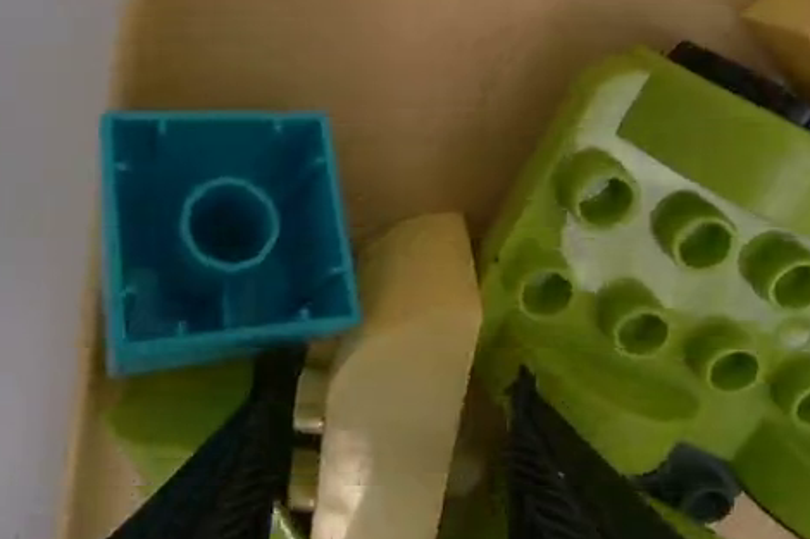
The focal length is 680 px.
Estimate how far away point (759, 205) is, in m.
0.089
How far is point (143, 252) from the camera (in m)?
0.093
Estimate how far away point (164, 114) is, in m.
0.089
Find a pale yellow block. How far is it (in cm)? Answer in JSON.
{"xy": [400, 434], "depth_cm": 9.8}
